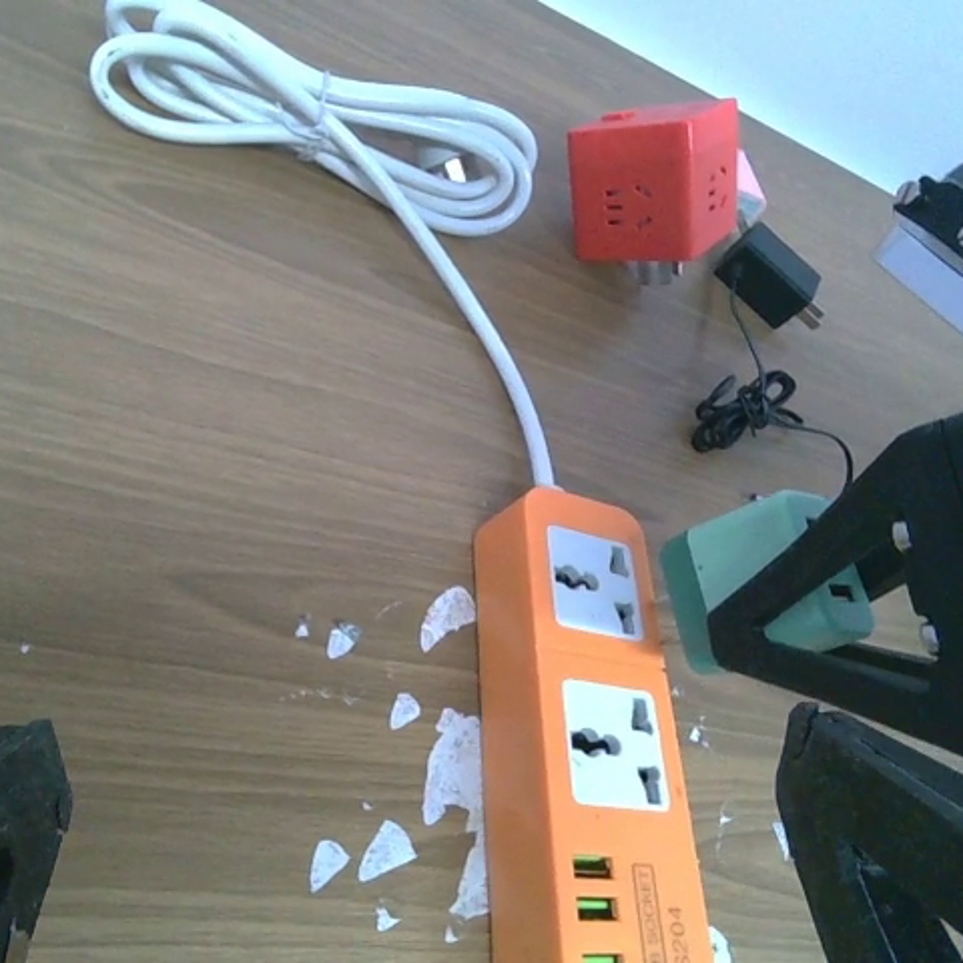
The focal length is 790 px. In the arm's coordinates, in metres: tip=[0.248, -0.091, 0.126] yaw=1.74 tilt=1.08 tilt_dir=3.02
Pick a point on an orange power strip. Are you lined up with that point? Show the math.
Orange power strip: at (590, 843)
Spot straight below the gripper: (187, 872)
Error right in the image ≈ 0.096 m
Error up in the image ≈ 0.008 m
Image right, in the arm's axes = (cos(yaw), sin(yaw)) = (cos(1.74), sin(1.74)) = (-0.168, 0.986)
Image up, in the arm's axes = (-sin(yaw), cos(yaw)) = (-0.986, -0.168)
Move = error right · image right + error up · image up = 0.096 · (-0.168, 0.986) + 0.008 · (-0.986, -0.168) = (-0.024, 0.093) m
New position = tip + move = (0.248, -0.091) + (-0.024, 0.093) = (0.224, 0.002) m
Distance to move = √((-0.024)² + 0.093²) = 0.096 m
Lined up (within 0.02 m)? 0.096 ≥ 0.02, so no
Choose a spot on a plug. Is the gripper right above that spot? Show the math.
Plug: at (761, 265)
Spot straight below the gripper: (187, 872)
Error right in the image ≈ 0.253 m
Error up in the image ≈ 0.301 m
Image right, in the arm's axes = (cos(yaw), sin(yaw)) = (cos(1.74), sin(1.74)) = (-0.168, 0.986)
Image up, in the arm's axes = (-sin(yaw), cos(yaw)) = (-0.986, -0.168)
Move = error right · image right + error up · image up = 0.253 · (-0.168, 0.986) + 0.301 · (-0.986, -0.168) = (-0.339, 0.199) m
New position = tip + move = (0.248, -0.091) + (-0.339, 0.199) = (-0.091, 0.108) m
Distance to move = √((-0.339)² + 0.199²) = 0.393 m
Lined up (within 0.02 m)? 0.393 ≥ 0.02, so no
